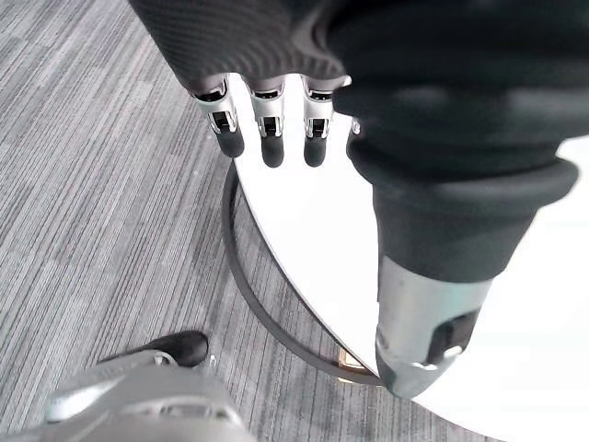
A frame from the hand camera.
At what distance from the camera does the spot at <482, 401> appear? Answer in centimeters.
20.9 centimeters
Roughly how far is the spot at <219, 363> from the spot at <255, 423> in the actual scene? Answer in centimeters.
12.6 centimeters
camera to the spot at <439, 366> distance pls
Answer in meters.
0.087 meters
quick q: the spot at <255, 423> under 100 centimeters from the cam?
yes
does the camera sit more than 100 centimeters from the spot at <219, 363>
no
